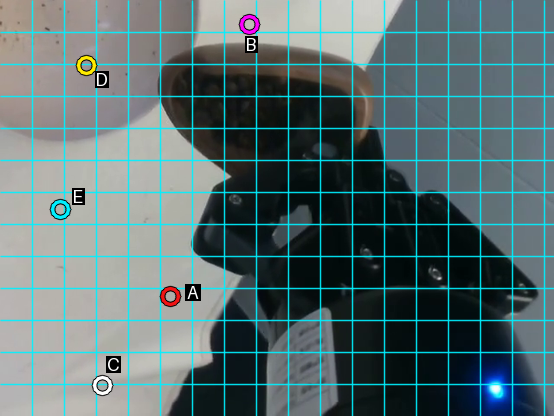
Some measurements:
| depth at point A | 60 cm. |
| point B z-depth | 39 cm. |
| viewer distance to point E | 39 cm. |
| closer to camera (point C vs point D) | Point D. |
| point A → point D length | 35 cm. |
